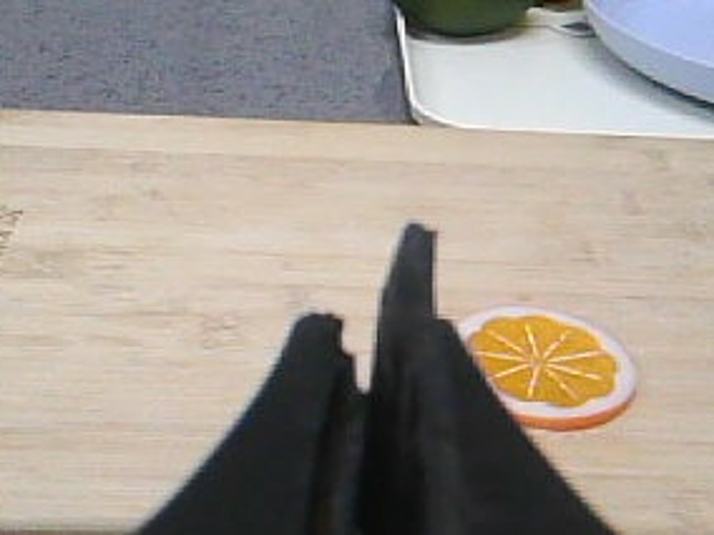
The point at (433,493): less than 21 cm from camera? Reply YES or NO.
YES
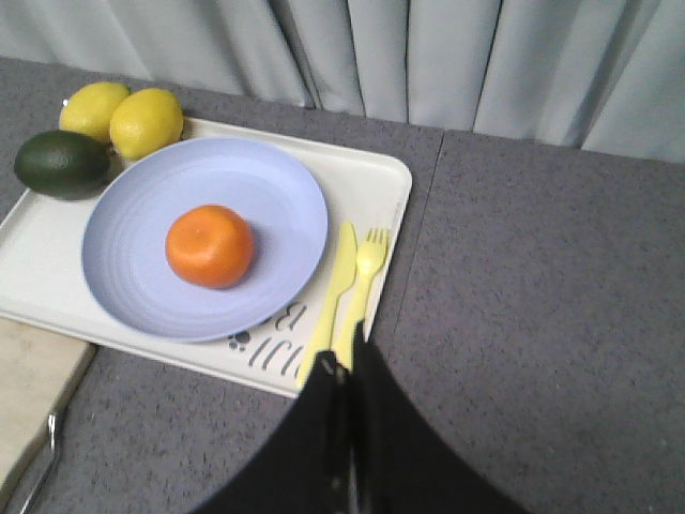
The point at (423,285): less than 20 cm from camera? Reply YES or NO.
NO
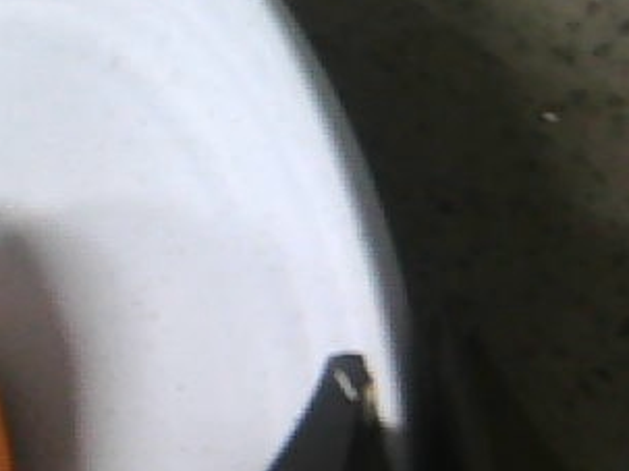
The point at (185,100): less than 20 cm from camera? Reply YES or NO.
YES
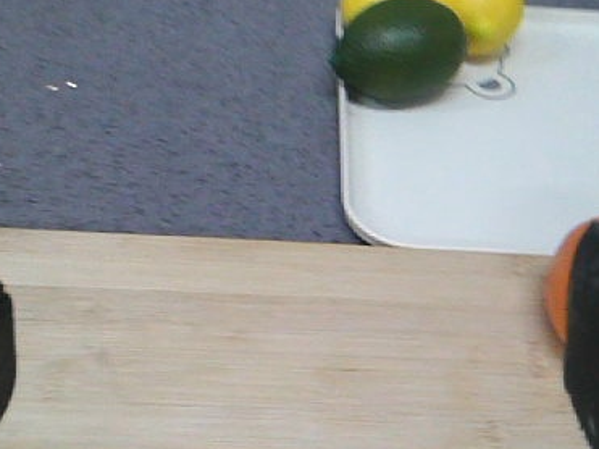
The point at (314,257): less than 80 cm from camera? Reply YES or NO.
YES
